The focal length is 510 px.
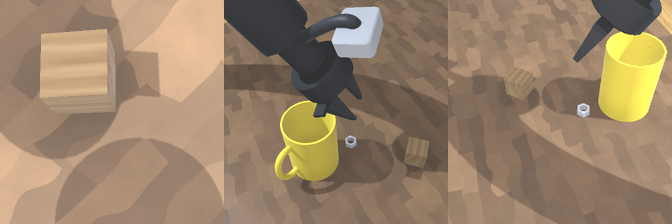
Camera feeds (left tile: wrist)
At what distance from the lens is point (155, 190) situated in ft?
0.883

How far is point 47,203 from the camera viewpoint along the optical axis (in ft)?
0.900

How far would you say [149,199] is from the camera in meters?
0.268

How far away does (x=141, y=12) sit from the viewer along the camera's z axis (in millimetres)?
295
